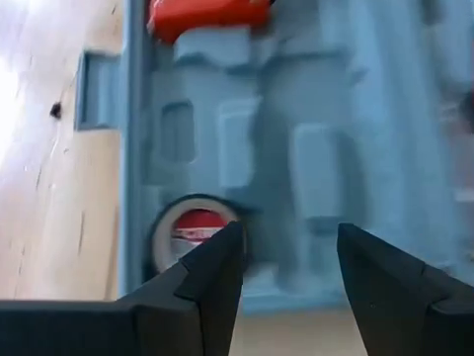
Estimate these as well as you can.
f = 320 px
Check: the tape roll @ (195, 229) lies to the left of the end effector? Yes.
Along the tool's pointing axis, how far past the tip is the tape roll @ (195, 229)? 30 millimetres from the fingertips.
